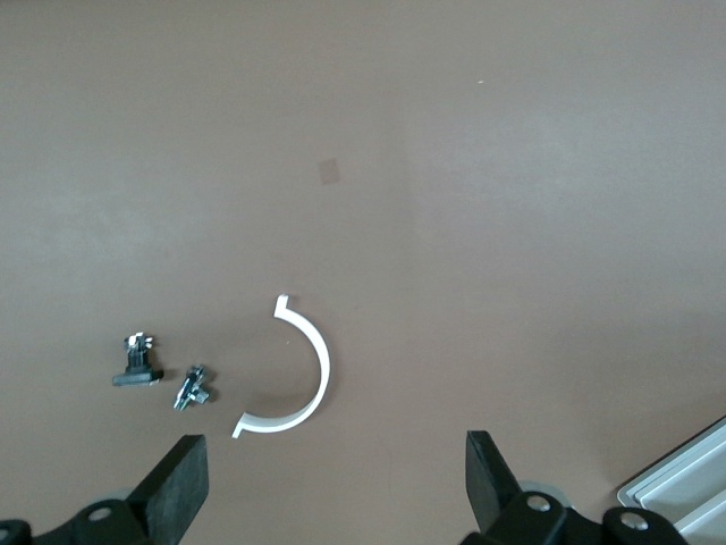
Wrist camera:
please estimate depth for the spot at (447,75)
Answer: 53.4 cm.
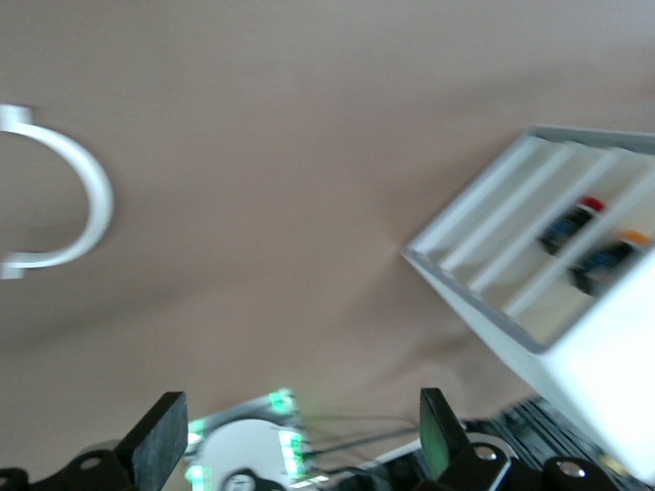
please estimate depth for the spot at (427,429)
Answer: 13.7 cm.
